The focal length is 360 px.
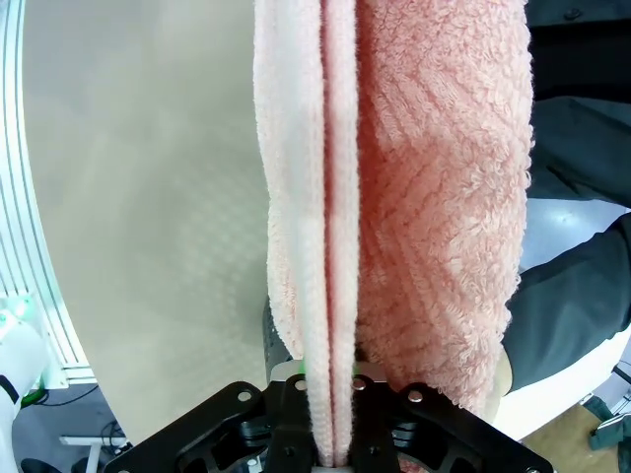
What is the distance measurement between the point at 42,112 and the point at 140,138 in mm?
156

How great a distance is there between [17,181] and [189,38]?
0.43 metres

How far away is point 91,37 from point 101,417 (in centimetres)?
182.7

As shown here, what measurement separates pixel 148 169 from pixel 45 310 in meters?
0.43

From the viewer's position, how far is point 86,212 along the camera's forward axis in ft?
1.37

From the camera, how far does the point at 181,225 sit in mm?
465

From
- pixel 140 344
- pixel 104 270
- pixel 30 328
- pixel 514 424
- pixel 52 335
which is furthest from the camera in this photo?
pixel 514 424

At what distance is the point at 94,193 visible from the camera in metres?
0.41

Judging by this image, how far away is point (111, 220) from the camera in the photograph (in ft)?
1.42

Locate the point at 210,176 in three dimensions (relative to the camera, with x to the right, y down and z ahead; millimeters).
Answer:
(-141, -88, 456)

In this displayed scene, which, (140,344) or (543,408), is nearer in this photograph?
(140,344)

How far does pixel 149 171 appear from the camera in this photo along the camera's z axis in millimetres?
430

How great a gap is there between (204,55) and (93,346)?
0.47 metres

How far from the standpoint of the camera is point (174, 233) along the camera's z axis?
0.47m

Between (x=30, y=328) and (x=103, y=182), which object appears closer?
(x=103, y=182)

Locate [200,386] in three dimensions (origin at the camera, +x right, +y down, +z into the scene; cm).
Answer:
(-19.9, 24.6, 55.5)

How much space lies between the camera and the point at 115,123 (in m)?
0.40

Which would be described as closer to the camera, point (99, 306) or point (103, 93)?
point (103, 93)

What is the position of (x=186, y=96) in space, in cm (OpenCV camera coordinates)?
(-16.7, -18.8, 41.2)

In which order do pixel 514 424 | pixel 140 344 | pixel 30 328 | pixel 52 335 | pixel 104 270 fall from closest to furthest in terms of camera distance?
1. pixel 104 270
2. pixel 140 344
3. pixel 30 328
4. pixel 52 335
5. pixel 514 424

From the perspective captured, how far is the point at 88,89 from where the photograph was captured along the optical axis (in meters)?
0.37

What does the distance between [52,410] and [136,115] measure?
73.32 inches

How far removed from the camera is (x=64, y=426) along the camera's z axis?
142.1 cm
